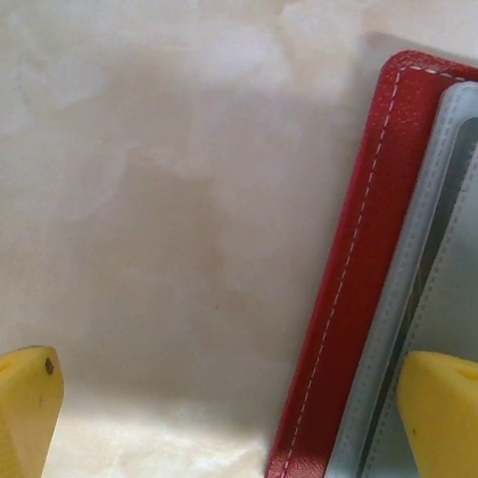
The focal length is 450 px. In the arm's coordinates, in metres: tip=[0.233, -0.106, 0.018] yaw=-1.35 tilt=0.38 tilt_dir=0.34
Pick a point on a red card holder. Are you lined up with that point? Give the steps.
Red card holder: at (413, 80)
Where the gripper would land: (234, 352)
Error right in the image: about 0.036 m
Error up in the image: about 0.061 m
Image right, in the arm's axes = (cos(yaw), sin(yaw)) = (cos(-1.35), sin(-1.35)) = (0.219, -0.976)
Image up, in the arm's axes = (-sin(yaw), cos(yaw)) = (0.976, 0.219)
Move = error right * image right + error up * image up = 0.036 * (0.219, -0.976) + 0.061 * (0.976, 0.219) = (0.067, -0.022) m
Target = tip + move = (0.233, -0.106) + (0.067, -0.022) = (0.300, -0.128) m
Length of the move = sqrt(0.067^2 + (-0.022)^2) = 0.071 m
Lined up (within 0.02 m)? 0.071 >= 0.02, so no
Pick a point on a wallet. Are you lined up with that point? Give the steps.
Wallet: at (467, 244)
Where the gripper would land: (234, 352)
Error right in the image: about 0.047 m
Error up in the image: about 0.027 m
Image right, in the arm's axes = (cos(yaw), sin(yaw)) = (cos(-1.35), sin(-1.35)) = (0.219, -0.976)
Image up, in the arm's axes = (-sin(yaw), cos(yaw)) = (0.976, 0.219)
Move = error right * image right + error up * image up = 0.047 * (0.219, -0.976) + 0.027 * (0.976, 0.219) = (0.037, -0.040) m
Target = tip + move = (0.233, -0.106) + (0.037, -0.040) = (0.270, -0.146) m
Length of the move = sqrt(0.037^2 + (-0.040)^2) = 0.054 m
Lined up (within 0.02 m)? 0.054 >= 0.02, so no
